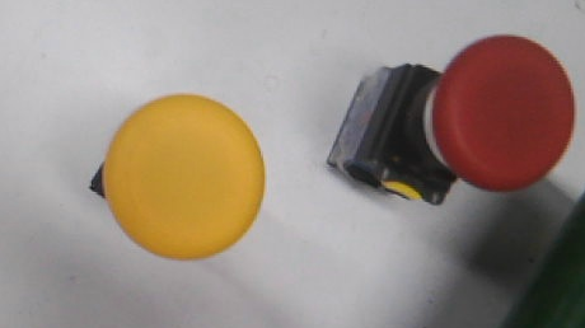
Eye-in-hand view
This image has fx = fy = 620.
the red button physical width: 3.9 centimetres
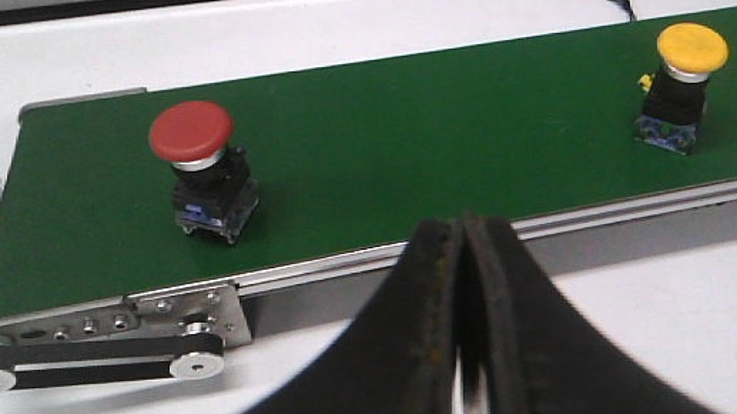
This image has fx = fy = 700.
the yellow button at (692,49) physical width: 3.8 centimetres
